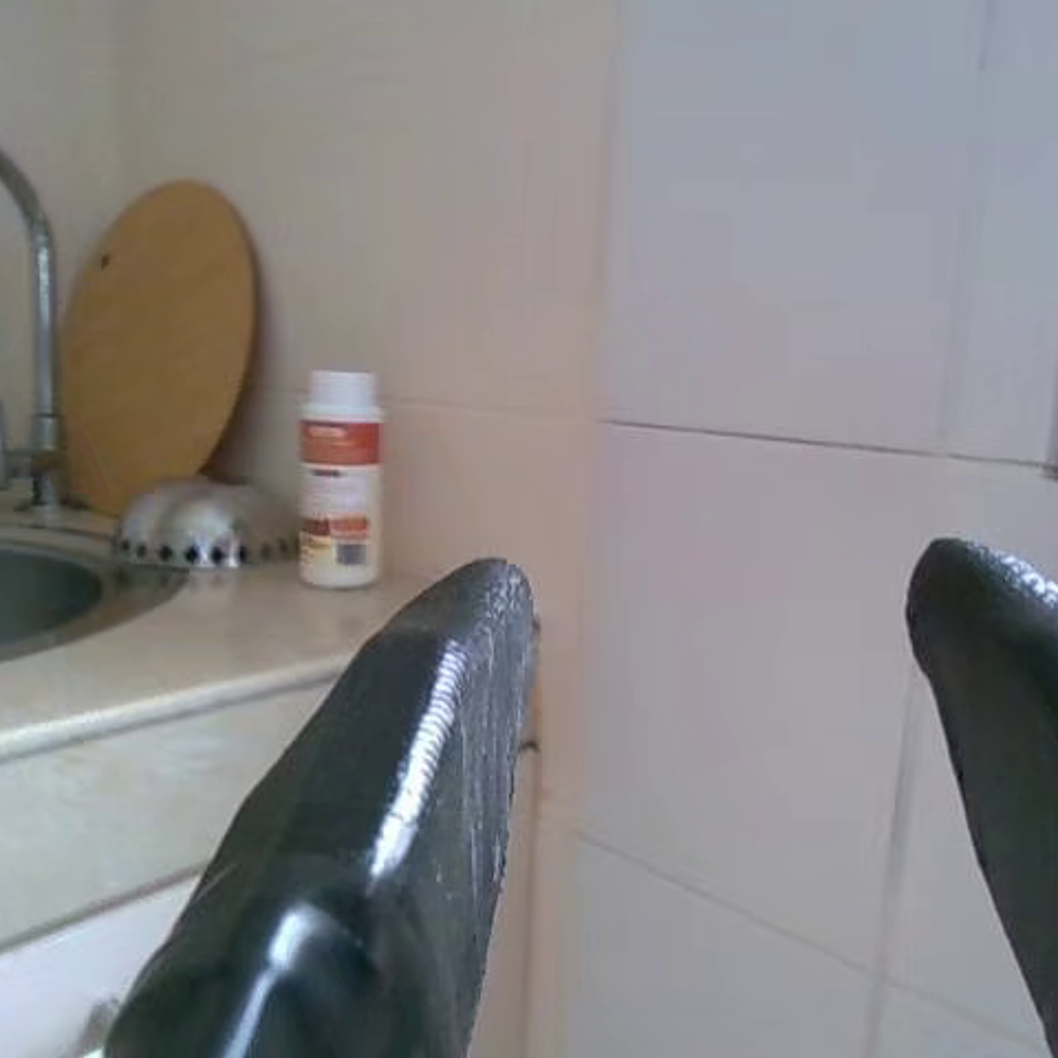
How long is the white bottle at pixel (x=342, y=419)? Answer in a sentence. Answer: I make the white bottle at pixel (x=342, y=419) about 13.0 centimetres.
Let's figure out how wide the white bottle at pixel (x=342, y=419) is. Tell me briefly. Answer: Just about 4.9 centimetres.
Check which of the white bottle at pixel (x=342, y=419) and the faucet at pixel (x=42, y=461) is farther from the camera. Answer in a sentence. Answer: The more distant is the faucet.
